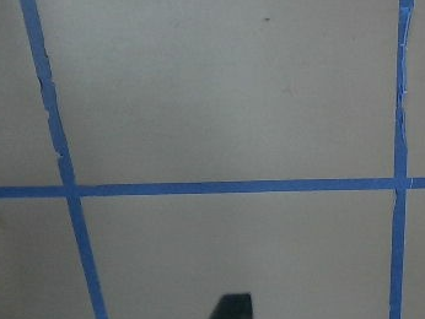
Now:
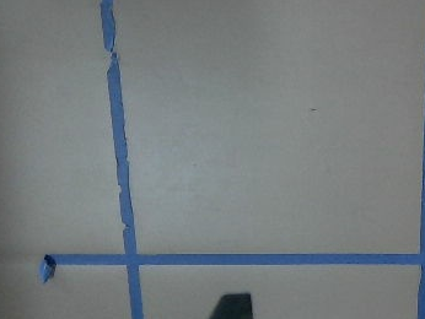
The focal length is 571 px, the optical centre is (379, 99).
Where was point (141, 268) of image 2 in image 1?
[83, 199]
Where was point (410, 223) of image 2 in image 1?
[383, 146]
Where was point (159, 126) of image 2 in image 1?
[85, 41]
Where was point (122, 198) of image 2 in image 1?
[51, 123]
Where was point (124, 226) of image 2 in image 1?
[58, 155]
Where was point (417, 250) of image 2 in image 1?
[390, 174]
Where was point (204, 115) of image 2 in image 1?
[138, 27]
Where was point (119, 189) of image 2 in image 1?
[47, 114]
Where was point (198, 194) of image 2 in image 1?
[139, 118]
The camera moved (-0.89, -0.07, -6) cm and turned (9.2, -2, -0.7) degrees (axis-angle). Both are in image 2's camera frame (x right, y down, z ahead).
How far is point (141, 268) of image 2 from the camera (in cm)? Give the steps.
Same point in image 1: (83, 199)
Lens distortion: small
Corrected for the turn = (83, 199) rotated by (-9.2, 2, 0.7) degrees = (94, 291)
Parallax in x = 94 - 141 = -47 px
Pixels from centre = 94 - 379 = -285 px
Depth = (focal length * move right - pixels from centre * move ahead) / parallax = (571 * (-0.89) - (-285) * (-6)) / (-47) = (-508.19 - 1710) / (-47) = -2218.19 / (-47) = 47.2 cm
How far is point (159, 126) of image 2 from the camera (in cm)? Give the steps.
Same point in image 1: (85, 41)
Lens distortion: small
Corrected for the turn = (85, 41) rotated by (-9.2, 2, 0.7) degrees = (111, 130)
Parallax in x = 111 - 159 = -48 px
Pixels from centre = 111 - 379 = -268 px
Depth = (focal length * move right - pixels from centre * move ahead) / parallax = (571 * (-0.89) - (-268) * (-6)) / (-48) = (-508.19 - 1608) / (-48) = -2116.19 / (-48) = 44.1 cm
